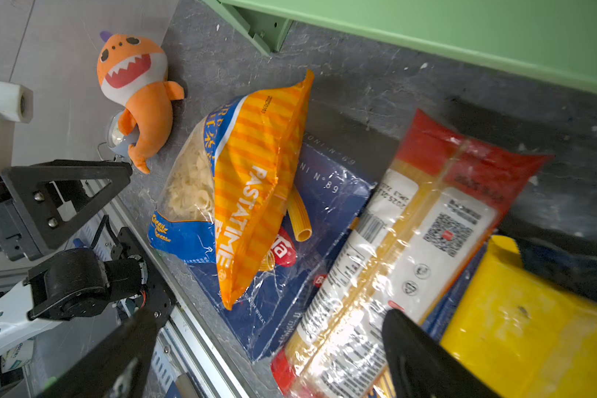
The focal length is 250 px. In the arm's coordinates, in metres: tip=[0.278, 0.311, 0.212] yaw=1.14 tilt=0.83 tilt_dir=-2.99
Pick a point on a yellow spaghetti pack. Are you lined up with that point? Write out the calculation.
Yellow spaghetti pack: pixel (223, 204)
Where the gripper would land if lowered vertically: (351, 268)
Offset right in the image ≈ -0.078 m
Offset up in the image ≈ 0.050 m
Image right, in the arm's axes = (cos(yaw), sin(yaw)) = (cos(1.14), sin(1.14)) = (0.418, 0.909)
Image up, in the arm's axes = (-sin(yaw), cos(yaw)) = (-0.909, 0.418)
Move = offset right × image right + offset up × image up = -0.078 × (0.418, 0.909) + 0.050 × (-0.909, 0.418) = (-0.078, -0.050) m
Goal = tip + move = (0.278, 0.311) + (-0.078, -0.050) = (0.200, 0.261) m
Distance to move = √((-0.078)² + (-0.050)²) = 0.093 m
Lined up (within 0.02 m)? 0.093 ≥ 0.02, so no
